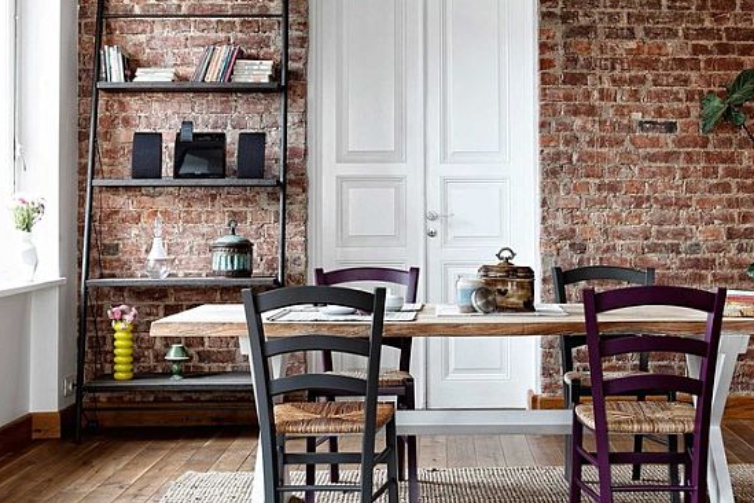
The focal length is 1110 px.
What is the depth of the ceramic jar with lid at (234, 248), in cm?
577.7
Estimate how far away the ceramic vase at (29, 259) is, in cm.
550.4
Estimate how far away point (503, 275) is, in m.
4.14
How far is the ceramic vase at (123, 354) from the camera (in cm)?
588.3
